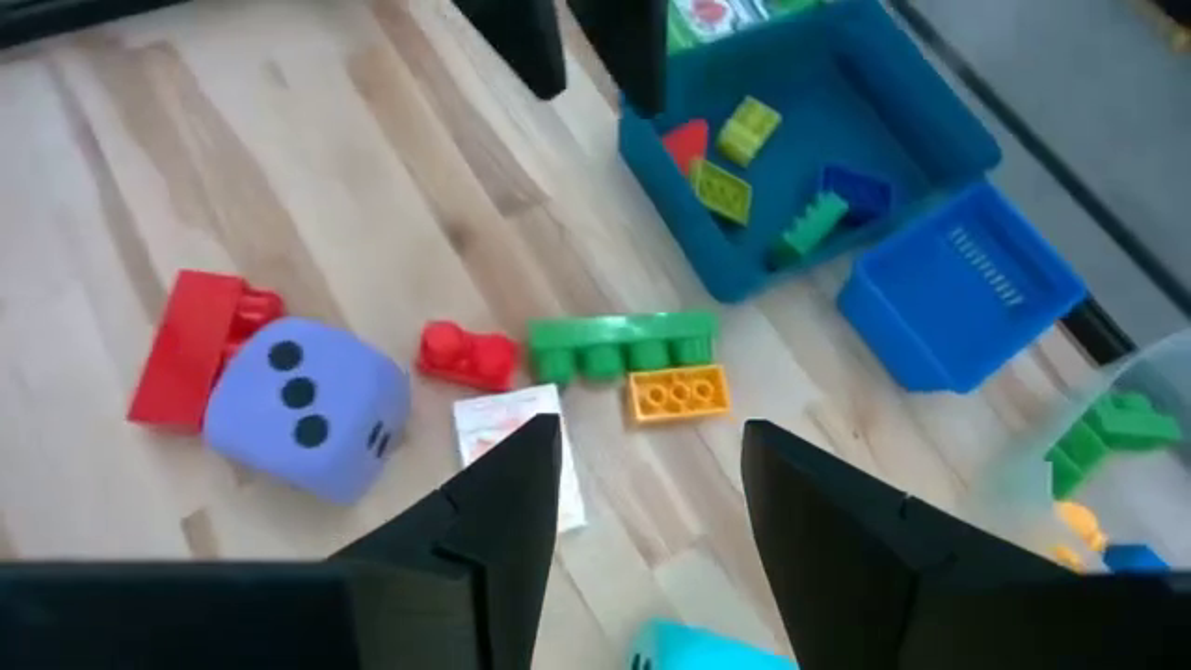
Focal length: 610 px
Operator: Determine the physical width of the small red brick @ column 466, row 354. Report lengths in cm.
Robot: 3.6
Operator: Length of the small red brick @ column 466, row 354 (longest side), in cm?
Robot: 6.0
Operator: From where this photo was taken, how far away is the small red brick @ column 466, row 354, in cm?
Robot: 37.4
